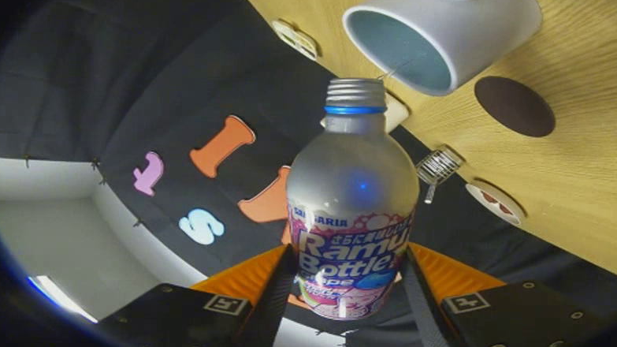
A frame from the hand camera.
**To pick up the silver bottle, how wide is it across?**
Around 59 mm

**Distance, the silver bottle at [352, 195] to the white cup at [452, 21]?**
Around 92 mm

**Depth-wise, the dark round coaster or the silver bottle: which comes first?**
The silver bottle

